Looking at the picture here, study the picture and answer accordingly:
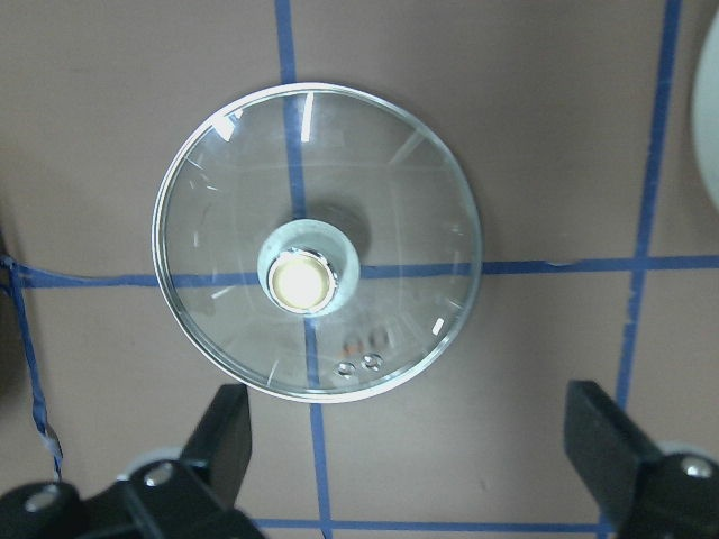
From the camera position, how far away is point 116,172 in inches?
14.88

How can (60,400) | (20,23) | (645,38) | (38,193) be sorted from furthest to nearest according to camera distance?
(60,400)
(38,193)
(20,23)
(645,38)

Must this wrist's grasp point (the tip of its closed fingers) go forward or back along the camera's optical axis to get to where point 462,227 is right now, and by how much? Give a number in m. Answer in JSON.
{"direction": "forward", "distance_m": 0.214}

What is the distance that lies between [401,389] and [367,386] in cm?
2.7

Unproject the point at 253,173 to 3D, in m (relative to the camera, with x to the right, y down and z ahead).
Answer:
(-0.081, -0.067, 0.371)

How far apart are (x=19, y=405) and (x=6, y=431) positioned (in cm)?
3.3

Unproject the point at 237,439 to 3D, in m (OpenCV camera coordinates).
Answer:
(-0.033, 0.043, 0.130)

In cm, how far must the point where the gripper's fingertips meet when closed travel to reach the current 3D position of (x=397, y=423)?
28.2

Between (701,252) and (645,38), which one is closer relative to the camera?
(645,38)

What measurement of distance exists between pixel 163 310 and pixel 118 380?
0.257ft

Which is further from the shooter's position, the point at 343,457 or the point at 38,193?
the point at 343,457

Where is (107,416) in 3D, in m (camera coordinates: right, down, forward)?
(-0.221, 0.126, 0.444)

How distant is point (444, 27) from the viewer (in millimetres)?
333

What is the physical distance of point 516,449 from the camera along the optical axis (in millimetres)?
426

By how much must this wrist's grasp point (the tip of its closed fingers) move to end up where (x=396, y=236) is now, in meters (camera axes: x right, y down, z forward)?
(0.008, -0.061, 0.219)

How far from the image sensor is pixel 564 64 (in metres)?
0.335

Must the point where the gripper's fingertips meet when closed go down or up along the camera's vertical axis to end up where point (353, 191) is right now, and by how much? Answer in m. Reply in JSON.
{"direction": "up", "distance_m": 0.092}

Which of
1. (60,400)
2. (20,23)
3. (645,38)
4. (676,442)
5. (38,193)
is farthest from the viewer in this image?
(60,400)

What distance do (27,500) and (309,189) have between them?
0.981ft

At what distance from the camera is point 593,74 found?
0.335 m

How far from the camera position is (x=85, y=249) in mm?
398

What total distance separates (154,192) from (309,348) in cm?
16.3

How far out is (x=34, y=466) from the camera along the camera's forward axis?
467mm

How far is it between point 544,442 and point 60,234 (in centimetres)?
41.0

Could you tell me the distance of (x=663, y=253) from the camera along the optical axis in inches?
14.47

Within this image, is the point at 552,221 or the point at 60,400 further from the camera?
the point at 60,400

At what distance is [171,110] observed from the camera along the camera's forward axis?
361 millimetres
